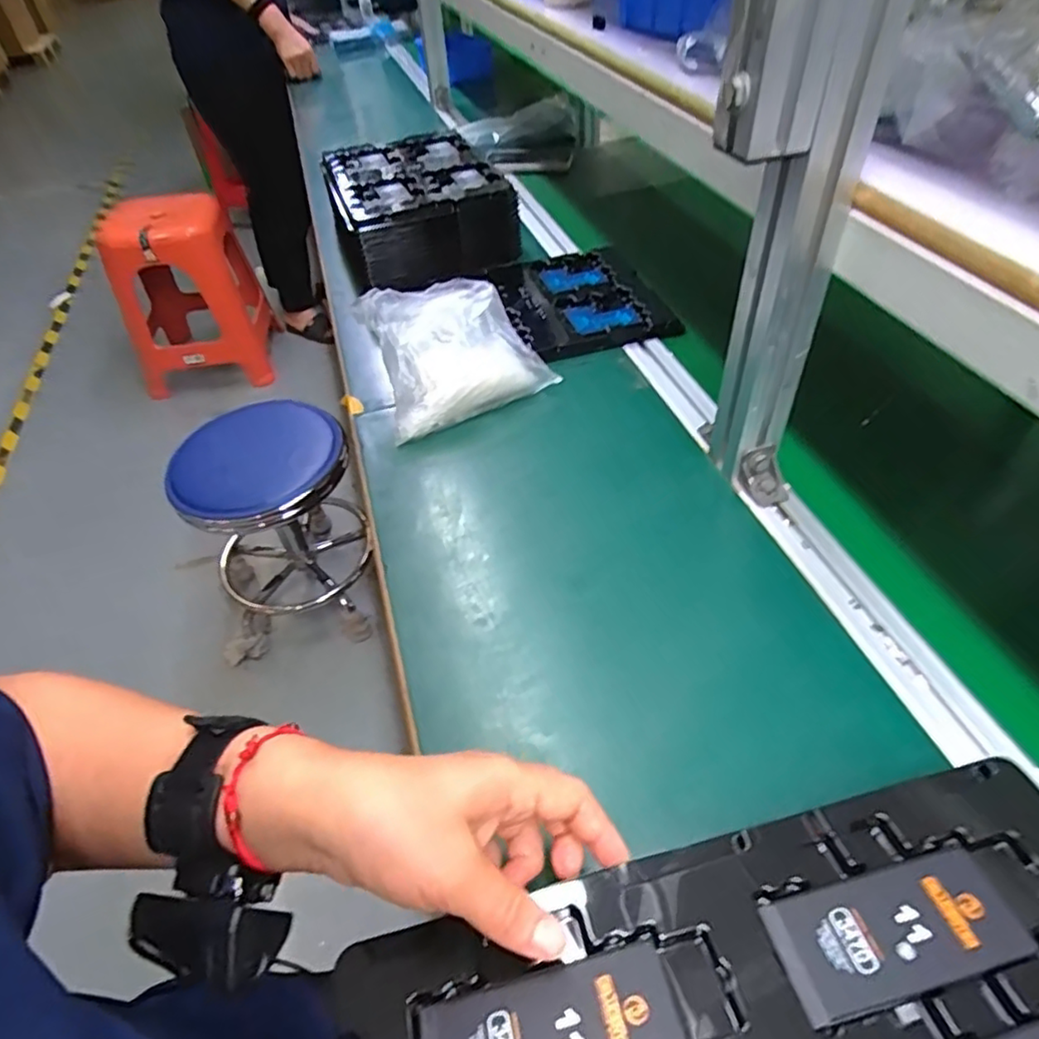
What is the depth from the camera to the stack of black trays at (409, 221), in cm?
88.1
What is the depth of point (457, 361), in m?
0.58
